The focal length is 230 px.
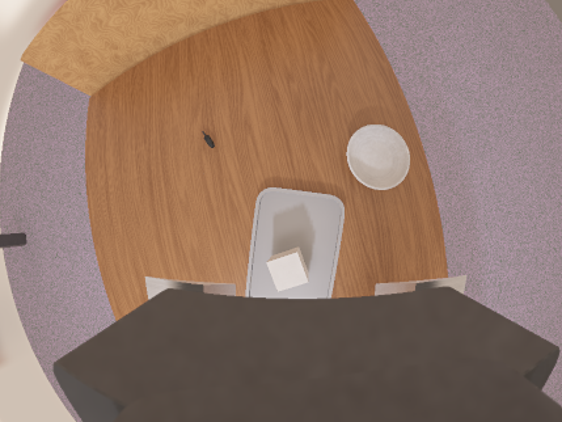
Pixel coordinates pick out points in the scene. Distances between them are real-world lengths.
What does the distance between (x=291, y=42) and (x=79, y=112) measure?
1898 millimetres

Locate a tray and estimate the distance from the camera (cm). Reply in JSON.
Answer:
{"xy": [292, 230], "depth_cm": 34.3}

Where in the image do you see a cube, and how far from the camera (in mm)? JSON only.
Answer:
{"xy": [288, 269], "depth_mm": 300}

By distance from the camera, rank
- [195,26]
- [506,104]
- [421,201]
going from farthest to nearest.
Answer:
1. [506,104]
2. [195,26]
3. [421,201]

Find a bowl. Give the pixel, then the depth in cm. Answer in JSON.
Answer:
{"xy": [377, 156], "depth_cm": 32.4}

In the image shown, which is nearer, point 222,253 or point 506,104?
point 222,253

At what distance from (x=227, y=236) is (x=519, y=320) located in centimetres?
187.7

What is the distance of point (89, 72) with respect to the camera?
1.145 ft

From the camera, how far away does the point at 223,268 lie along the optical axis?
0.36 meters

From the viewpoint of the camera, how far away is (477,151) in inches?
33.58

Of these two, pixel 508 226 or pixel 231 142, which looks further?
pixel 508 226

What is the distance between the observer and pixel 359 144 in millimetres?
324

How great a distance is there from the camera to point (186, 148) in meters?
0.37

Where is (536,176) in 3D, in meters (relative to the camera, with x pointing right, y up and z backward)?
(1.631, 0.204, -0.776)

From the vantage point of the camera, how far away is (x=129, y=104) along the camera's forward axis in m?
0.39

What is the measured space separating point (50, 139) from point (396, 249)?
2598mm

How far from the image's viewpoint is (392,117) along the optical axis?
1.061ft

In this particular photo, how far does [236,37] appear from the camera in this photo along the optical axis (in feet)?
1.17

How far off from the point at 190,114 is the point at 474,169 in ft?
4.13

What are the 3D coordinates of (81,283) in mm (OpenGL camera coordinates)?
(-1489, -552, -1187)
